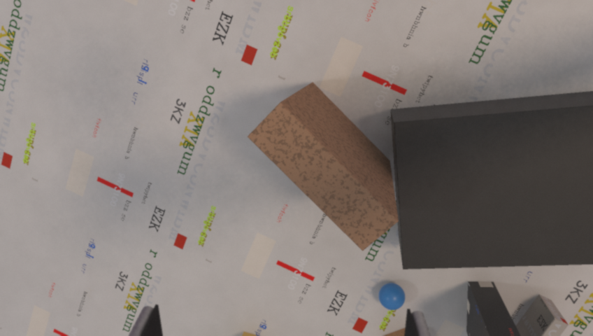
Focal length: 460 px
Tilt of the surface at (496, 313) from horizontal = 90°
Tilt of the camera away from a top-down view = 18°
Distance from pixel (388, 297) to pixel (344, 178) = 261 mm
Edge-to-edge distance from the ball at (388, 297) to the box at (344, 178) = 131 mm
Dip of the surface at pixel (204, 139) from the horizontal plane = 0°
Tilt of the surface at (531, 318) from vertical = 0°
